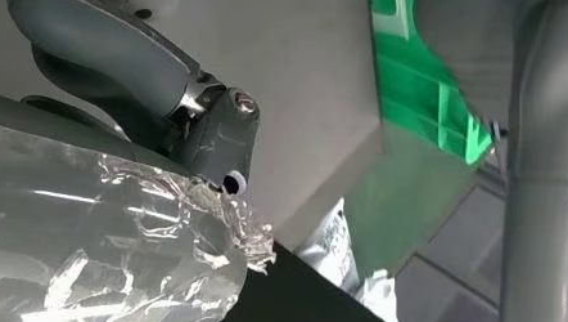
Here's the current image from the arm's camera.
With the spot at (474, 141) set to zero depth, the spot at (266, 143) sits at -6.9 centimetres.
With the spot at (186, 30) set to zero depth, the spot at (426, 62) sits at 11.8 centimetres.
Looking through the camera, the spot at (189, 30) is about 30.2 centimetres away.
